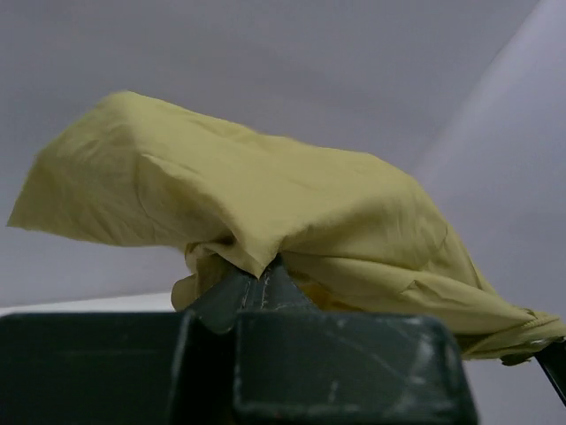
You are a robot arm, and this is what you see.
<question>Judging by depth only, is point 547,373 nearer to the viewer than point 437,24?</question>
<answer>Yes.</answer>
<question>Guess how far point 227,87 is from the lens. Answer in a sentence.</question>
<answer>The estimated depth of point 227,87 from the camera is 49.8 cm.</answer>
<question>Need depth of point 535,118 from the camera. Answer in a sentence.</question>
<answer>The depth of point 535,118 is 65.1 cm.</answer>
